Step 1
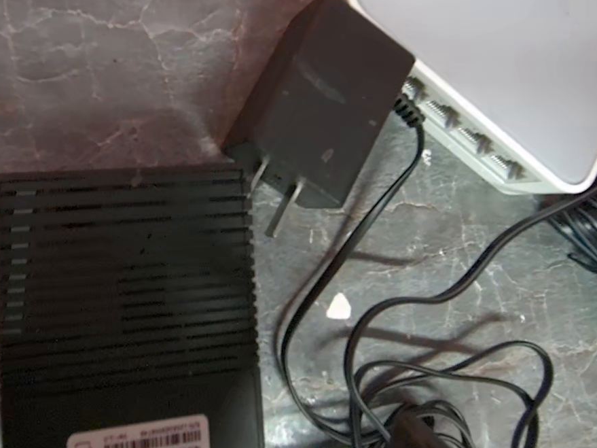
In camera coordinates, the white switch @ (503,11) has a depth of 0.166 meters.
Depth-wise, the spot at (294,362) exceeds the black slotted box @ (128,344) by 0.050 meters.
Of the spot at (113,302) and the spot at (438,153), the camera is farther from the spot at (438,153).
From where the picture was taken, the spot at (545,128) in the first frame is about 0.174 meters away.
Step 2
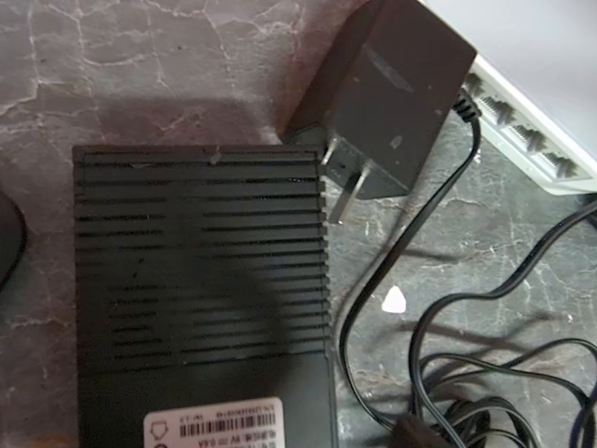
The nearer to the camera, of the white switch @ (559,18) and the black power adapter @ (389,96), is the black power adapter.
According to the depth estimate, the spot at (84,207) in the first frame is 0.105 meters from the camera.
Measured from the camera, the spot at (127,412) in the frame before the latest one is 0.111 meters away.
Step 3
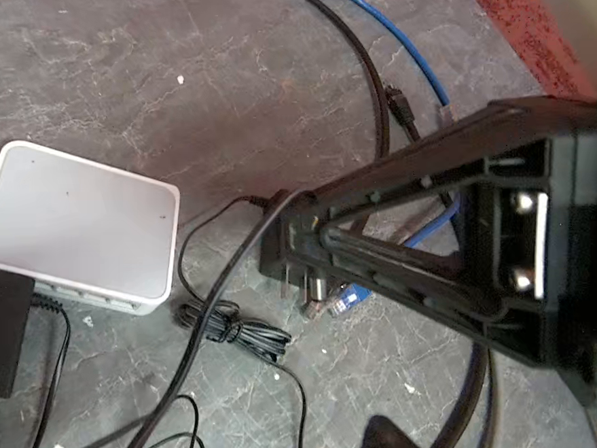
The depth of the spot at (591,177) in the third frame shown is 0.140 meters.
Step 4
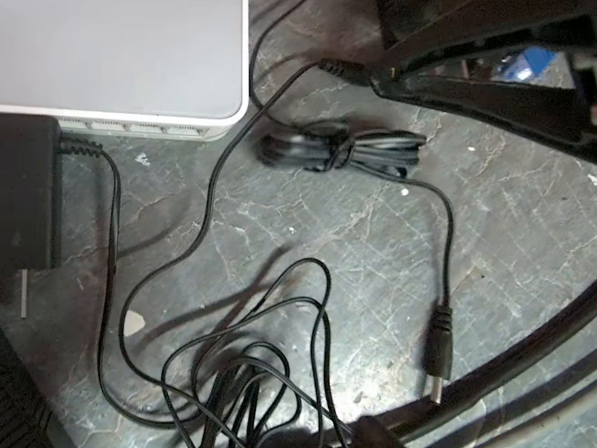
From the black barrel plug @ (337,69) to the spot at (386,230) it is 0.068 meters.
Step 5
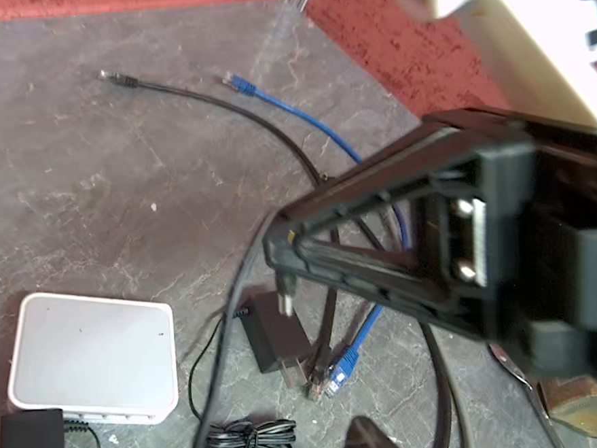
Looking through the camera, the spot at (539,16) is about 0.159 meters away.
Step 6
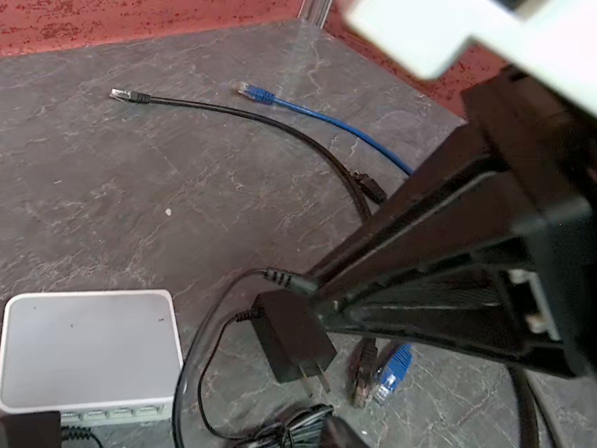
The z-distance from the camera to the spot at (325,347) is 0.313 meters.
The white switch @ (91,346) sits 0.250 meters from the camera.
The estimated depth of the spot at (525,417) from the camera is 0.370 meters.
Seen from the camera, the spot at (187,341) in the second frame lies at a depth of 0.112 meters.
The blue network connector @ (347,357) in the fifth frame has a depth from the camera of 0.392 meters.
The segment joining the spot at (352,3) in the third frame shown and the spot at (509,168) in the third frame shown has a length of 0.399 meters.
